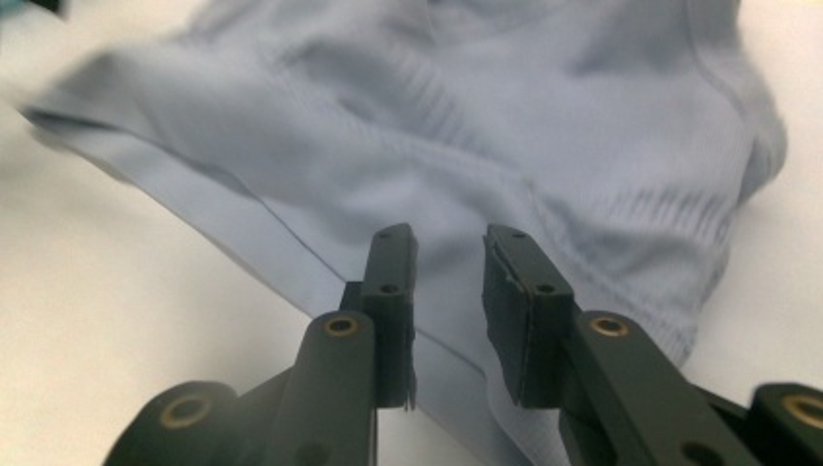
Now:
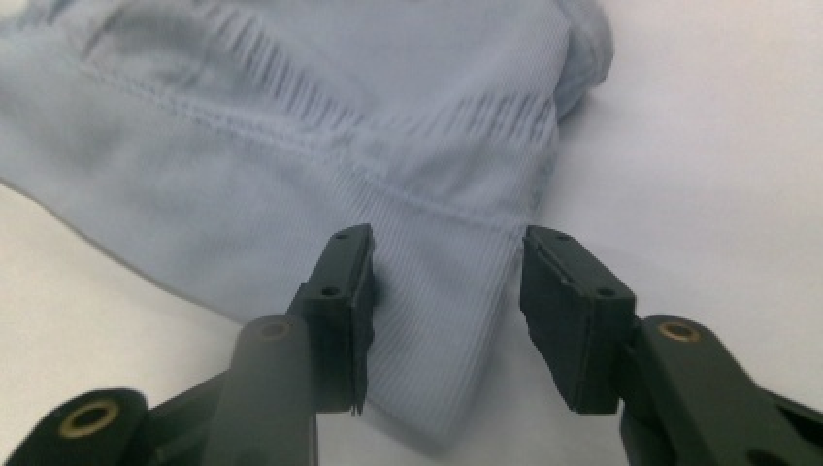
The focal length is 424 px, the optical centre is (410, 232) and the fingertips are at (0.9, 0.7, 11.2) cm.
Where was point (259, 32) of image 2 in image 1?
[438, 87]
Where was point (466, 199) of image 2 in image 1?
[638, 282]
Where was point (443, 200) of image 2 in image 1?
[614, 277]
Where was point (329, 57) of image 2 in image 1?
[498, 123]
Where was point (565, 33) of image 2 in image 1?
[750, 142]
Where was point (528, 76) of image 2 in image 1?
[715, 178]
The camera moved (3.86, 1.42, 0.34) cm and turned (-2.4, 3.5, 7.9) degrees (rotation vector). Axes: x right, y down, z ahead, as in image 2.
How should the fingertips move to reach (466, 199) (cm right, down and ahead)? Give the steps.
Same point in image 1: (638, 282)
Lens distortion: small
Corrected for the turn = (638, 282) rotated by (2.4, -3.5, -7.9) degrees = (608, 234)
Parallax in x = 608 − 466 = 142 px
Pixels from centre = 608 − 410 = 198 px
Depth = (focal length × move right − pixels from centre × move ahead) ÷ parallax = (424 × 3.86 − 198 × 0.34) ÷ 142 = (1636.64 − 67.32) ÷ 142 = 1569.32 ÷ 142 = 11.1 cm
Right of the camera = (x − centre x) × depth ÷ focal length = (466 − 410) × 11.1 ÷ 424 = 1.5 cm
Down from the camera = (y − centre y) × depth ÷ focal length = (199 − 232) × 11.1 ÷ 424 = -0.9 cm
From the fingertips = (right, down, depth) − fingertips = (1.5, -0.9, 11.1) − (0.9, 0.7, 11.2) = (0.6, -1.6, -0.1) cm
Is that point where the fingertips would close? maybe
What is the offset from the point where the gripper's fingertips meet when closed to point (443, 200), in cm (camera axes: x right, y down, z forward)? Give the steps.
Same point in image 1: (614, 277)
Lens distortion: small
Corrected for the turn = (614, 277) rotated by (2.4, -3.5, -7.9) degrees = (586, 232)
Parallax in x = 586 − 443 = 143 px
Pixels from centre = 586 − 410 = 176 px
Depth = (focal length × move right − pixels from centre × move ahead) ÷ parallax = (424 × 3.86 − 176 × 0.34) ÷ 143 = (1636.64 − 59.84) ÷ 143 = 1576.8 ÷ 143 = 11.0 cm
Right of the camera = (x − centre x) × depth ÷ focal length = (443 − 410) × 11.0 ÷ 424 = 0.9 cm
Down from the camera = (y − centre y) × depth ÷ focal length = (200 − 232) × 11.0 ÷ 424 = -0.8 cm
From the fingertips = (right, down, depth) − fingertips = (0.9, -0.8, 11.0) − (0.9, 0.7, 11.2) = (0.0, -1.5, -0.2) cm
Is that point where the fingertips would close? maybe
